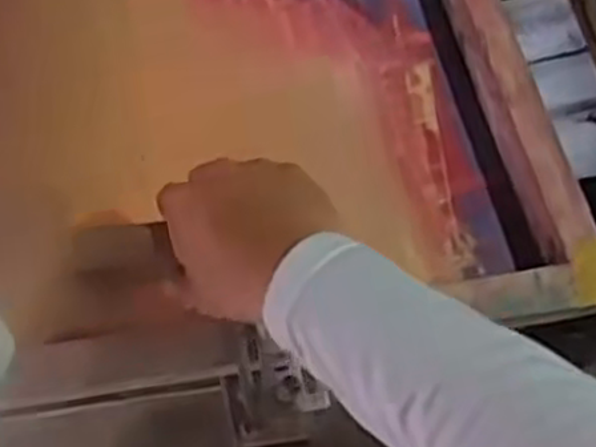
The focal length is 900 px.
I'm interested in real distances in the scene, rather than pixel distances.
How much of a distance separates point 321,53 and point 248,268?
0.926 ft

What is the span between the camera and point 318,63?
71.1 cm

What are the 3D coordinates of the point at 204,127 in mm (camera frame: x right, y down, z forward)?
(-72, -74, 684)

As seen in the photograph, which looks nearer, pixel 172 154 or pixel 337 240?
pixel 337 240

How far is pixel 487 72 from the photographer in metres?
0.69

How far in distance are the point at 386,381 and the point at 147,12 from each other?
15.73 inches

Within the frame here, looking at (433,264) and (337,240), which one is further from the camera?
(433,264)

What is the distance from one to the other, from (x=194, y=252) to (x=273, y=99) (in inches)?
8.91

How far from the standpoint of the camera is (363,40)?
28.35 inches

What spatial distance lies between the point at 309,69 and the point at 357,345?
1.071 ft

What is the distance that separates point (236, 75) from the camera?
0.70 m

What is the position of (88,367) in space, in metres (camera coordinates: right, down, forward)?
(-0.136, 0.093, 0.580)

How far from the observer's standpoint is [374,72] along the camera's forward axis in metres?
0.71

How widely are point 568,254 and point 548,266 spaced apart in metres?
0.02

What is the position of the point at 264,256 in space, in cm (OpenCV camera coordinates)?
(-1.9, 1.7, 48.0)

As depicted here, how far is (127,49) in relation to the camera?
69.0 centimetres

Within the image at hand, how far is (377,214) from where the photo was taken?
673mm

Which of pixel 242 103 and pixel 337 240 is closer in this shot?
pixel 337 240

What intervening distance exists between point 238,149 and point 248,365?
0.18m

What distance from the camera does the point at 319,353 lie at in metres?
0.45

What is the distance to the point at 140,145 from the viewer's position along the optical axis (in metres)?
0.67
